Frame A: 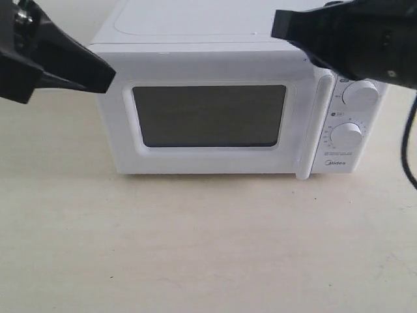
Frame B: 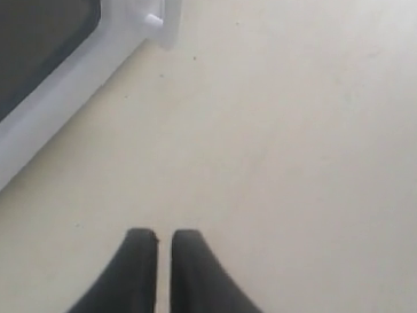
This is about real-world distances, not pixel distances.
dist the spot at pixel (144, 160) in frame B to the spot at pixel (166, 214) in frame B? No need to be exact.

53 mm

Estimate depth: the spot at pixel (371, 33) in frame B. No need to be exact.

569 mm

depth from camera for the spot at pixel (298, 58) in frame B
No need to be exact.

546 mm

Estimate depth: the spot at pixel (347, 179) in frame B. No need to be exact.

493 mm

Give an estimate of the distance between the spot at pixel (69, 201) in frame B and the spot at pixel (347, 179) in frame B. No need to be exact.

236 mm

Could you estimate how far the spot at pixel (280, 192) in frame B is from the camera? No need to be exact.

480 mm

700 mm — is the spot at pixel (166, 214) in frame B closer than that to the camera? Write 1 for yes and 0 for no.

1

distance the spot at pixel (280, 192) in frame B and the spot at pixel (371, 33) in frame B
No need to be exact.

203 mm

